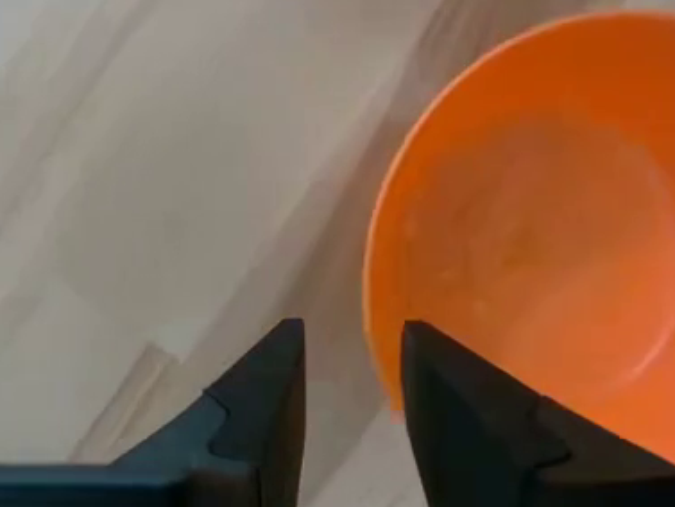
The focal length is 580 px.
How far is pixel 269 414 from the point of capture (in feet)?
0.223

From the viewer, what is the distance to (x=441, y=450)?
0.084 m

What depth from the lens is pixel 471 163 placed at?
173 mm

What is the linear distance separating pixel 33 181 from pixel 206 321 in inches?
2.54

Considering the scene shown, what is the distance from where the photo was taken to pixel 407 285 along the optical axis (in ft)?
0.574

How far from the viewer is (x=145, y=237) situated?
0.168m

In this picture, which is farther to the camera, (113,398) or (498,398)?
(113,398)

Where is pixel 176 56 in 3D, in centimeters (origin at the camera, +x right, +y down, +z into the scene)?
(-4.7, -5.7, 16.5)

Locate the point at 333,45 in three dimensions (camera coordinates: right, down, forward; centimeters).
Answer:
(-0.1, -6.1, 17.1)

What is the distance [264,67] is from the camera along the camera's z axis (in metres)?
0.168

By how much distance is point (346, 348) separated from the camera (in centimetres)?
17.7

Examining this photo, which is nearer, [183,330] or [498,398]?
[498,398]

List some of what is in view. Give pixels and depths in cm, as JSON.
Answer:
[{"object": "orange mini bowl", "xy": [611, 246], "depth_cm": 18.0}]

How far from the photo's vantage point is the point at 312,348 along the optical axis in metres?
0.176

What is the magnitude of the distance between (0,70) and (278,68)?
0.260 ft

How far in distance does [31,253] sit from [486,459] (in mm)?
145

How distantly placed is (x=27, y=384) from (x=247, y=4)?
0.424 feet

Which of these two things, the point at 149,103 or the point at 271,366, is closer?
the point at 271,366
